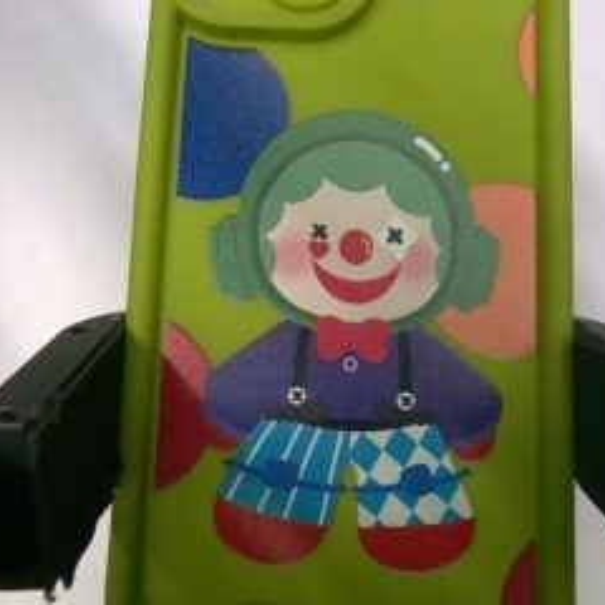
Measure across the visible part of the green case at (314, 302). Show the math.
Actual size ≈ 6.6 cm
Opposite edges: (129, 302), (570, 302)
Apparent size = 570 − 129 = 441 px
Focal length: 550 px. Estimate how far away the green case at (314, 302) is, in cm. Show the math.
Depth = focal length × actual size ÷ apparent size = 550 × 6.6 ÷ 441 = 8.2 cm
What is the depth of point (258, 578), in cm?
7.8
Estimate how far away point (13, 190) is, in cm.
19.0
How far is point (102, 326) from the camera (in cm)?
8.2
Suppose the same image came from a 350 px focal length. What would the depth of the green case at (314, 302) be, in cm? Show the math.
Depth = focal length × actual size ÷ apparent size = 350 × 6.6 ÷ 441 = 5.2 cm
